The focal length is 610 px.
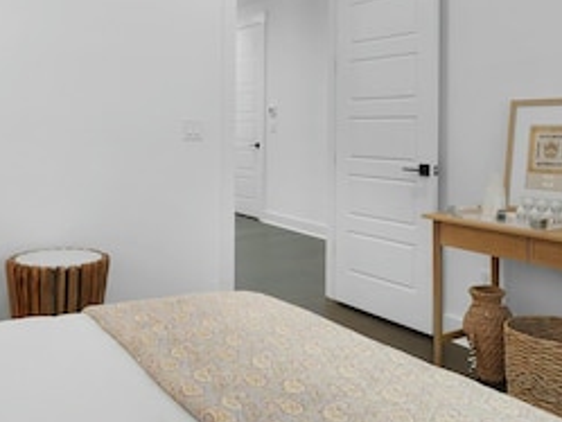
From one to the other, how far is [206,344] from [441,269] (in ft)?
5.82

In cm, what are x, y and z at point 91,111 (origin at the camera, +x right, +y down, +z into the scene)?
(-101, -54, 314)

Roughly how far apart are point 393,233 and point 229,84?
132 cm

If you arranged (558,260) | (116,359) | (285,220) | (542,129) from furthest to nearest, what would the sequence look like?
(285,220), (542,129), (558,260), (116,359)

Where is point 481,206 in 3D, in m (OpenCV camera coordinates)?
(1.00, -0.04, 3.14)

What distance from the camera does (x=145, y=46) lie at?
3251 millimetres

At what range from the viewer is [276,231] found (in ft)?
22.3

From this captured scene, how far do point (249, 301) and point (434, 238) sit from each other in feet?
4.55

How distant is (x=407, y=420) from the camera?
1190 mm

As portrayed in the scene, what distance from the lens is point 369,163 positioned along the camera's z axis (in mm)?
3816

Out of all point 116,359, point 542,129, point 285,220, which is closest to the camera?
point 116,359

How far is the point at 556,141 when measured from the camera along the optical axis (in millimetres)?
2919

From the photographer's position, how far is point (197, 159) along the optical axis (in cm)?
350

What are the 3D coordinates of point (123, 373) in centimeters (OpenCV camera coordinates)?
(-37, 37, 146)

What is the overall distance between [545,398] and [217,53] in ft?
7.70

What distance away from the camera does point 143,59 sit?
3.26m

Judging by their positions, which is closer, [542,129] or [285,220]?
[542,129]

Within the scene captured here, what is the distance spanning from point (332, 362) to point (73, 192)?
2109 millimetres

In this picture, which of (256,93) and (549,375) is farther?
(256,93)

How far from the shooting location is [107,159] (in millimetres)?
3216

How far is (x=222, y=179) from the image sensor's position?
11.8ft

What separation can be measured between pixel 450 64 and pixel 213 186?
152cm

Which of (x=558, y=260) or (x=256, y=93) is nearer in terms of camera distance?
(x=558, y=260)
